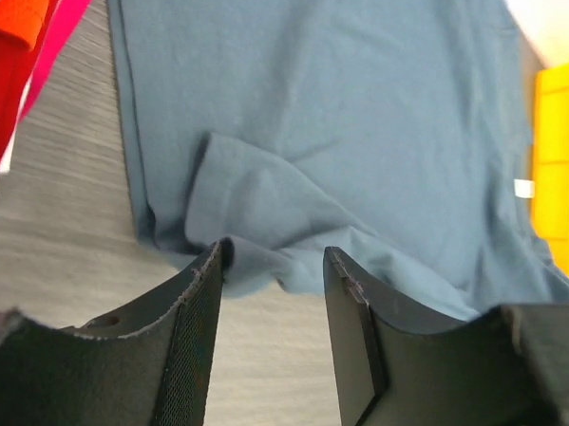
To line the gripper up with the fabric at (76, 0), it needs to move 97mm left.
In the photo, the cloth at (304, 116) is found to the right of the gripper.
